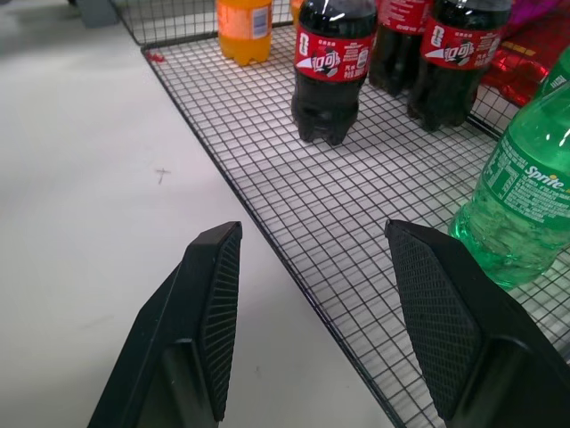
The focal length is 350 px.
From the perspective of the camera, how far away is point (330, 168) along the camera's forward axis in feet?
1.018

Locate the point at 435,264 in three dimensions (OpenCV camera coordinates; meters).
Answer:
(0.032, 0.011, 0.072)

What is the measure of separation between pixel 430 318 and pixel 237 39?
0.400 metres

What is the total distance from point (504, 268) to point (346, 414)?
129 mm

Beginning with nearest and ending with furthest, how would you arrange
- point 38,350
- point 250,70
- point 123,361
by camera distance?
point 123,361 < point 38,350 < point 250,70

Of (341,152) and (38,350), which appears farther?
(341,152)

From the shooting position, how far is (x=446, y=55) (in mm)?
293

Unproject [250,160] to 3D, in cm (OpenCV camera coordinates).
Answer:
(-2.5, -4.5, 31.1)

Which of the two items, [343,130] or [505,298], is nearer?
[505,298]

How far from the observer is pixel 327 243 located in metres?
0.255

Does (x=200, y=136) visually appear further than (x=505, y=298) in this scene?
Yes

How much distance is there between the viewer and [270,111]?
36.3 cm

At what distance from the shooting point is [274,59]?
43.7 cm

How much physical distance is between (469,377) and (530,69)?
424 mm

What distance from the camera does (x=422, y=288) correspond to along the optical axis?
3.08 inches

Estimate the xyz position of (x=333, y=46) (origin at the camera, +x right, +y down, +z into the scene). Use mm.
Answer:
(40, -122, 261)

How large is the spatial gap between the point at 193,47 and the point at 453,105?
12.48 inches

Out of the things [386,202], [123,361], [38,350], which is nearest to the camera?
[123,361]

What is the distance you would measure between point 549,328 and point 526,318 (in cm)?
20.5

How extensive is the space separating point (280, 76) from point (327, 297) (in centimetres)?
28.2

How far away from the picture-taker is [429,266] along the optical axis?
75 millimetres

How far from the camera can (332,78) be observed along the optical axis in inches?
10.93

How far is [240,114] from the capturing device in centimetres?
35.6
